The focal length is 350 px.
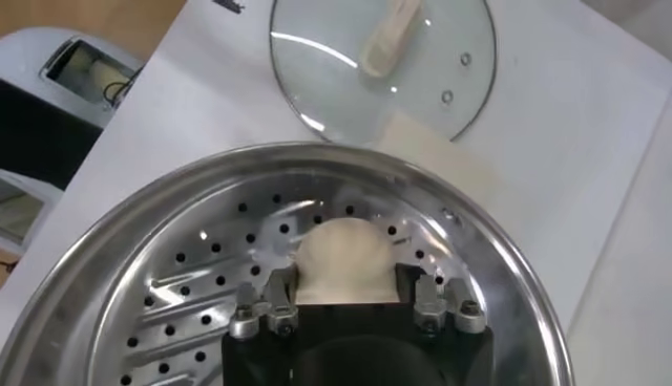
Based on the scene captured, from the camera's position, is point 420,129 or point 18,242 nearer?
point 420,129

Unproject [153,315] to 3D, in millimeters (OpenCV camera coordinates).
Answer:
(-133, 85, 247)

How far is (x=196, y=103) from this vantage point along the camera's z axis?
39.9 centimetres

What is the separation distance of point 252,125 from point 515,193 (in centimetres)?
33.1

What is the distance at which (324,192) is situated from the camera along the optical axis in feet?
0.901

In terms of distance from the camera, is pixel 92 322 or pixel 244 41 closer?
pixel 92 322

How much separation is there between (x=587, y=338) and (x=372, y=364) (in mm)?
439

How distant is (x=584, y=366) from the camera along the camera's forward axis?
0.423 m

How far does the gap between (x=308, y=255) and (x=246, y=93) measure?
0.829ft

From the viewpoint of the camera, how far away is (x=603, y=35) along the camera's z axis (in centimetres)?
47.4

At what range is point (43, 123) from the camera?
72.0 cm

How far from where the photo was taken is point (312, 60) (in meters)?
0.416

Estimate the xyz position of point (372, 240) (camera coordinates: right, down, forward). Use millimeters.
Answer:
(22, 29, 234)

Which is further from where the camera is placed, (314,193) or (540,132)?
(540,132)

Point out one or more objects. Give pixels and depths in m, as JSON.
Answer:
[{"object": "baozi", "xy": [341, 252], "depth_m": 0.230}, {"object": "cover", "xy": [315, 63], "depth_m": 0.416}]

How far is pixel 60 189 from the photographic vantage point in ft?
2.726

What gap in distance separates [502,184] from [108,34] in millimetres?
1236

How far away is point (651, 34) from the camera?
1.593 ft
